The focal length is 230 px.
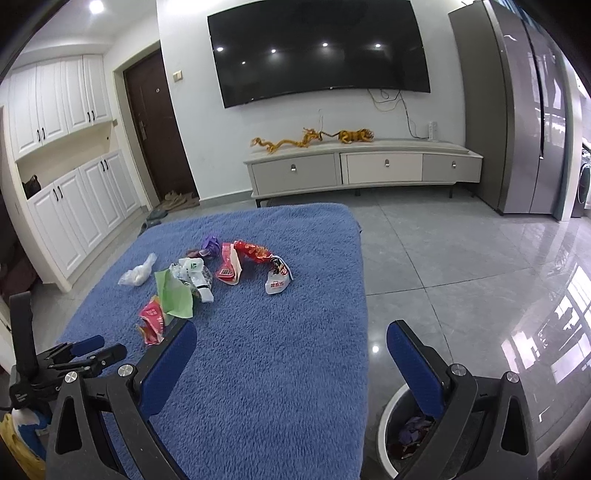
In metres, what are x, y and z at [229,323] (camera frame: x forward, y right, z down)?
(0.271, -0.078, 0.083)

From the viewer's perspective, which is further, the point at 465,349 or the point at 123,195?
the point at 123,195

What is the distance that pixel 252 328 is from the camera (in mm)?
261

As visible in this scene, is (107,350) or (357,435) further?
(107,350)

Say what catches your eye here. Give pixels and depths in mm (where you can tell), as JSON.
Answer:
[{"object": "grey TV cabinet", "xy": [362, 166], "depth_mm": 1400}, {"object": "white bin", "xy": [392, 414], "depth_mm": 332}, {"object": "grey fridge", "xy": [528, 111]}]

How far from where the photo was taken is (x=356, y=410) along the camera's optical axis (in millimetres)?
164

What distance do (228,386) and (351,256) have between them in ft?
0.80

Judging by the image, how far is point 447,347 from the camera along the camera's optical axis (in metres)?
0.61

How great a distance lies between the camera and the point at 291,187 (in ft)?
5.01

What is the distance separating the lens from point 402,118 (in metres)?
1.37

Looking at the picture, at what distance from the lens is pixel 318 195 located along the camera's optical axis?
171.7cm

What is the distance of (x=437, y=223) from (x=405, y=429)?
3.963ft

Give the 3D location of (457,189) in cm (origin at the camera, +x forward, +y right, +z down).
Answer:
(154.5, 146.6, -60.3)

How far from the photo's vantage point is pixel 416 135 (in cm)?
143.7

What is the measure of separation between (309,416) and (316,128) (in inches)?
68.91

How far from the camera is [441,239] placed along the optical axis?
1064 millimetres

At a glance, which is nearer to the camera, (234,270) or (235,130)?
(234,270)

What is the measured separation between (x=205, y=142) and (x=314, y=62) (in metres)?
1.07
